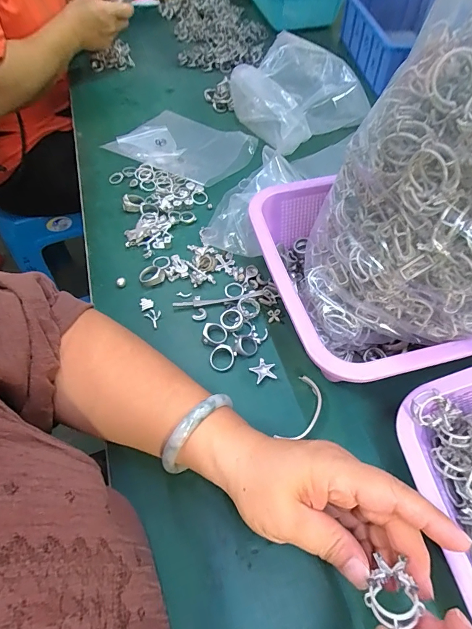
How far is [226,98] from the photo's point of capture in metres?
0.62

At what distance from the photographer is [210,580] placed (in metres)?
0.26

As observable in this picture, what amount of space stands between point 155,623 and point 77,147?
0.58m

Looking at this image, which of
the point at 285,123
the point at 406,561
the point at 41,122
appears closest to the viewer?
the point at 406,561

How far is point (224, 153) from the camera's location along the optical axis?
0.54m

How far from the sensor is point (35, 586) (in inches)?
6.17

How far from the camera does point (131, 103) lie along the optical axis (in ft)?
2.07

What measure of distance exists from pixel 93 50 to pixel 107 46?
0.03 m

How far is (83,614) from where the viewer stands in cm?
16.9

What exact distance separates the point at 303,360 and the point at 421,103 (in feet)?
0.72

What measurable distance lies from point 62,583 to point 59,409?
0.442ft

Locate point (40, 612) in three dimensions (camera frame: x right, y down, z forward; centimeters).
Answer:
(-8.3, 12.6, 15.4)

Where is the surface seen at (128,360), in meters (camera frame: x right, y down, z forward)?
(-0.084, 0.036, 0.282)

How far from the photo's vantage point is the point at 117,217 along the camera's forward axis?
0.46 metres

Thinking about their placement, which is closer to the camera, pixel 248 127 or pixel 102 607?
pixel 102 607

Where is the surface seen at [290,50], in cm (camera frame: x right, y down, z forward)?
(8.1, -39.3, 54.2)

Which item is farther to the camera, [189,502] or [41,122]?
[41,122]

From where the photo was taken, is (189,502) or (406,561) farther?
(189,502)

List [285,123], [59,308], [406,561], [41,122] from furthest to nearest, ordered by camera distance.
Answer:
[41,122], [285,123], [59,308], [406,561]

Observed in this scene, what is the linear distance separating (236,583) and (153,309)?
247mm

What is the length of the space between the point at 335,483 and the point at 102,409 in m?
0.17

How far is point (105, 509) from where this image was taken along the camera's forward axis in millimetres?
219

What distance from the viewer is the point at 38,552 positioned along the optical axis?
165mm
